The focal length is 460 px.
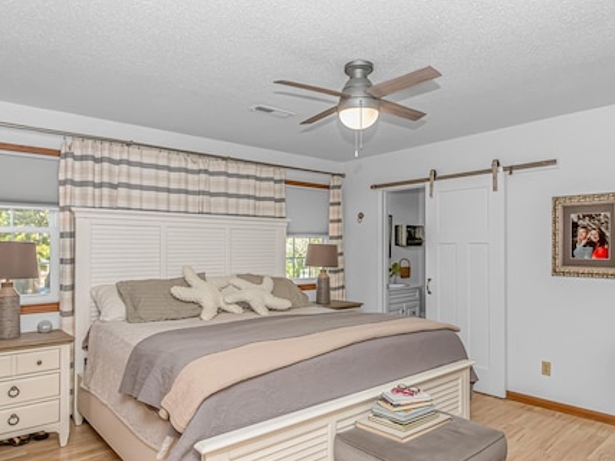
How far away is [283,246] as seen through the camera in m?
4.95

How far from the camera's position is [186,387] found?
2.07m

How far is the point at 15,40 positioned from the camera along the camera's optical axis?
8.13 ft

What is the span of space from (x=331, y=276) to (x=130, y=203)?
2407 millimetres

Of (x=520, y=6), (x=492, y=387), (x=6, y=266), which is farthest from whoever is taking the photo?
(x=492, y=387)

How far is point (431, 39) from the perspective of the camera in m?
2.44

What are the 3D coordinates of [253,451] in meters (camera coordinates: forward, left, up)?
(2.09, 0.25, -1.03)

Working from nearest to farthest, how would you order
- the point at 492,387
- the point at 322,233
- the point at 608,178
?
1. the point at 608,178
2. the point at 492,387
3. the point at 322,233

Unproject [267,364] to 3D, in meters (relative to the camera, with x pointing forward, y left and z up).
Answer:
(2.21, 0.19, -0.65)

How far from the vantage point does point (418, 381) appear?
2829 mm

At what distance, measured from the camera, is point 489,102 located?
3.49 metres

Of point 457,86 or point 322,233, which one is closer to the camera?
point 457,86

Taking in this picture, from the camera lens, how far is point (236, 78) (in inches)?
118

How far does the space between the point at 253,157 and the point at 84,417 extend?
9.53 feet

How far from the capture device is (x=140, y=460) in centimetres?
248

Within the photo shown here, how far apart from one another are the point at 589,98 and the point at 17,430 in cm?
458

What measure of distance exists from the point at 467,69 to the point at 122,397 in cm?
287

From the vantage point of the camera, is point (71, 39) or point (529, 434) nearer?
point (71, 39)

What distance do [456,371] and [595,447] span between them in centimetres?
107

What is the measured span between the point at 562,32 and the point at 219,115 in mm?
2474

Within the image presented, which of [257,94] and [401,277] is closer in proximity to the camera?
[257,94]

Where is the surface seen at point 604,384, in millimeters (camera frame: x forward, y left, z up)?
(3541, -2330, -1209)

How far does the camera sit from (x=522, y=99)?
135 inches
